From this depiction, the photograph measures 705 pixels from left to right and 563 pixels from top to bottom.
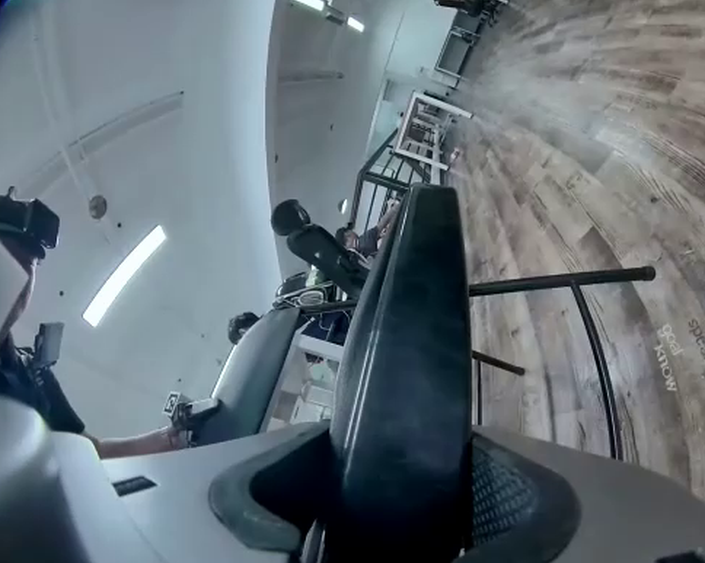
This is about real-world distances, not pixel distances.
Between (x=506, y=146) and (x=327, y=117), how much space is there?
5.857 meters

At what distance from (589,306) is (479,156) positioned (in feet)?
5.229

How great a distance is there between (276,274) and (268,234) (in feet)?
3.092

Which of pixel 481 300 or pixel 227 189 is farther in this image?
pixel 227 189

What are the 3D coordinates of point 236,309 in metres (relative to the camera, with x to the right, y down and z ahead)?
(-2.900, 0.626, 5.291)

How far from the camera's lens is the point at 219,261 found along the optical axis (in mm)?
4291

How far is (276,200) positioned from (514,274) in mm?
3233

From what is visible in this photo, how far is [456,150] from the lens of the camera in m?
2.290

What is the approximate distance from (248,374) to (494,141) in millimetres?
1837

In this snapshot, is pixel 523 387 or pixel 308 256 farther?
pixel 308 256

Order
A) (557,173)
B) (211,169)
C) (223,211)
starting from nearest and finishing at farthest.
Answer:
(557,173) → (211,169) → (223,211)

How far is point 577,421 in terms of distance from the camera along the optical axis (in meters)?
0.255

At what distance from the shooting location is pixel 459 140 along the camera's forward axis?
2.391 metres

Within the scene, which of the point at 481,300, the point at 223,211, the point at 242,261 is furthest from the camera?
the point at 242,261

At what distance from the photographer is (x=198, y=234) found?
11.794ft

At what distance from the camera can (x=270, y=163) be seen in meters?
2.682

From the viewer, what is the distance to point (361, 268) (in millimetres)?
1271

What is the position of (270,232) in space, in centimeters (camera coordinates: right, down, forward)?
(-130.8, -79.5, 349.0)

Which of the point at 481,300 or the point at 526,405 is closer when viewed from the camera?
the point at 526,405

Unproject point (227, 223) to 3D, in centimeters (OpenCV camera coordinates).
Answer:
(-211.0, -101.1, 358.7)

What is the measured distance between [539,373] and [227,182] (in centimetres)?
383.6

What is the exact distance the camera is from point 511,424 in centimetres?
43.8

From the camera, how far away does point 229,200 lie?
321.3 cm
